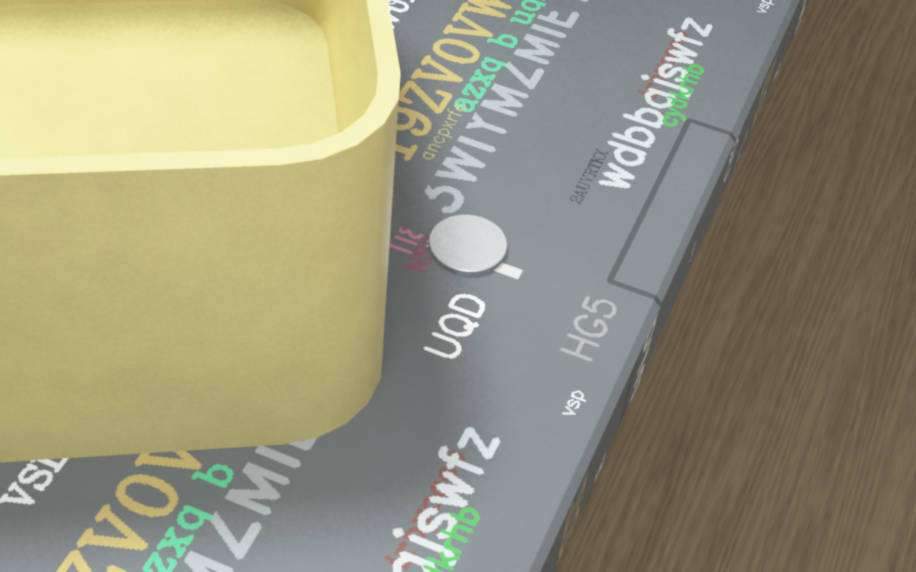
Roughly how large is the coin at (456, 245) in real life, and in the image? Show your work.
Actual span ≈ 1.9 cm
Edges: (429, 245), (507, 245)
Span in the image = 507 - 429 = 78 px
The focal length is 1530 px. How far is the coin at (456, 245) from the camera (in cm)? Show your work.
Distance = focal length × actual span / span in the image = 1530 × 1.9 / 78 = 37.3 cm
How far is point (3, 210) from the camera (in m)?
0.274
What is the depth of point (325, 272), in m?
0.300
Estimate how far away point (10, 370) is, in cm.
30.6
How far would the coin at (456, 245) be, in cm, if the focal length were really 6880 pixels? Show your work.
Distance = focal length × actual span / span in the image = 6880 × 1.9 / 78 = 167.6 cm
